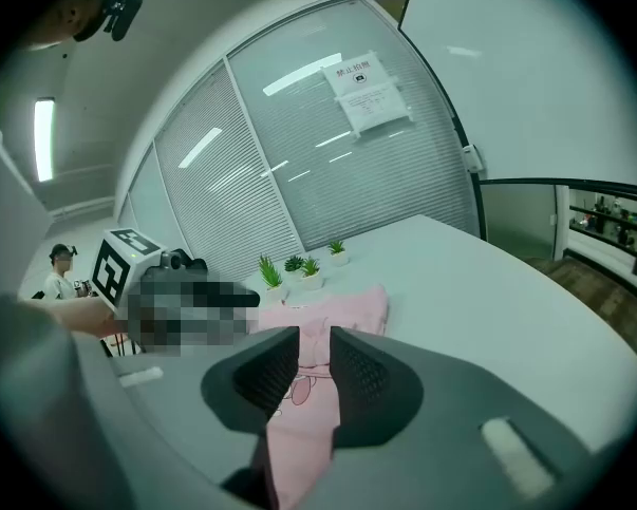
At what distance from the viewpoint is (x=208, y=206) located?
3.488 feet

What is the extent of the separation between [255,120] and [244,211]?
599 mm

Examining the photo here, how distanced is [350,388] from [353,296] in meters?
0.23

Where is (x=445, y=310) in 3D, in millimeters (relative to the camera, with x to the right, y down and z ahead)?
(188, 84, 196)

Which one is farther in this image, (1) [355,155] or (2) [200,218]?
(2) [200,218]

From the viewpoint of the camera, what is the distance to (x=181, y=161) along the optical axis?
3.216 ft

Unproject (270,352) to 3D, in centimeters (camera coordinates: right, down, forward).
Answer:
(-2.5, 5.2, 7.6)

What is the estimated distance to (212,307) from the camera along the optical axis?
0.460ft

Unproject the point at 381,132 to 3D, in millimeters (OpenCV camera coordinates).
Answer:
(334, -638, 678)

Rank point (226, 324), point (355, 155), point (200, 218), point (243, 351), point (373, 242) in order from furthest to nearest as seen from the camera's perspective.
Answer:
point (200, 218) → point (355, 155) → point (373, 242) → point (226, 324) → point (243, 351)

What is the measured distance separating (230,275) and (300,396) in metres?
1.30

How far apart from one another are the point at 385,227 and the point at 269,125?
89.2cm

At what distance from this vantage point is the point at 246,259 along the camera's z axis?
1143mm

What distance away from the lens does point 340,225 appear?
91.0 centimetres

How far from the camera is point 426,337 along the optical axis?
176 millimetres

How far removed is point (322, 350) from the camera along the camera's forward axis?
0.20 metres

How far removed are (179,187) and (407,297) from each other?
1746mm

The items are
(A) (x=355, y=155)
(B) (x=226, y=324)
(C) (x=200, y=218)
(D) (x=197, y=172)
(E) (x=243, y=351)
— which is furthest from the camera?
(C) (x=200, y=218)

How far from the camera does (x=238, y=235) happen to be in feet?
3.57

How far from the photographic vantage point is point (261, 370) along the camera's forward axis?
67 mm

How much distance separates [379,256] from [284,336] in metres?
0.44

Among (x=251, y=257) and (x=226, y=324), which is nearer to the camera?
(x=226, y=324)

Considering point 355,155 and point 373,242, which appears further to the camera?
point 355,155
